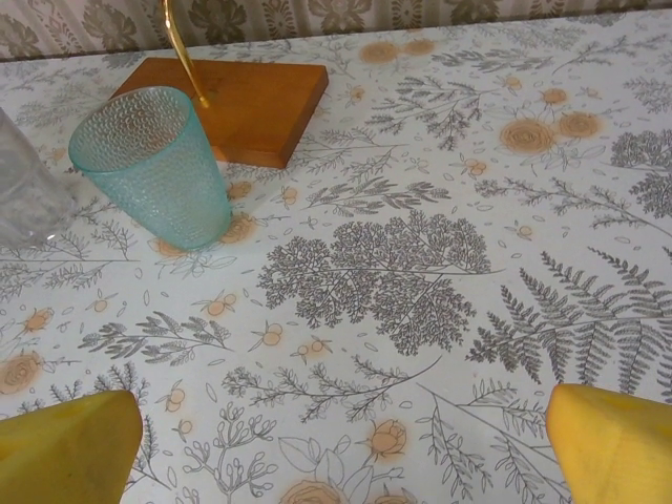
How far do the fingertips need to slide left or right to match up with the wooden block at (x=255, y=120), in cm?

7.2 cm left

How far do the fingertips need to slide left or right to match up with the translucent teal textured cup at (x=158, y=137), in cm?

12.6 cm left

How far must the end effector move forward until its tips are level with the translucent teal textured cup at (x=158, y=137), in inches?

around 8.8 in

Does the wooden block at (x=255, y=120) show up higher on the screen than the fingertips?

yes

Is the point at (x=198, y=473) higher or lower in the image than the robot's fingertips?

lower

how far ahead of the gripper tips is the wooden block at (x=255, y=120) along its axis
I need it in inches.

around 12.0 in

